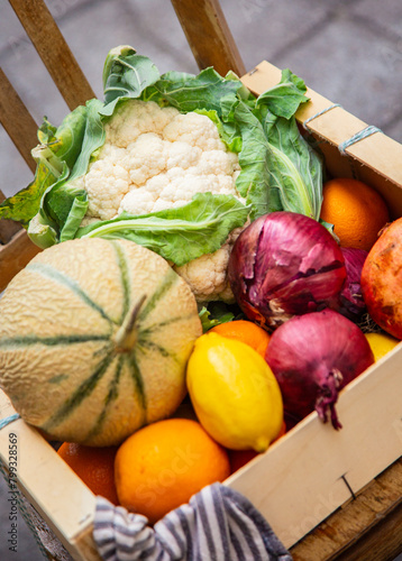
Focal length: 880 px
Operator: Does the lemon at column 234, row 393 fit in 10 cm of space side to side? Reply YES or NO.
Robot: YES
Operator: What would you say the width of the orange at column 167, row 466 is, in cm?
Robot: 7.3 cm
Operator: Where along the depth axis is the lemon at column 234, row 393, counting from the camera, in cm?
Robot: 57.7 cm
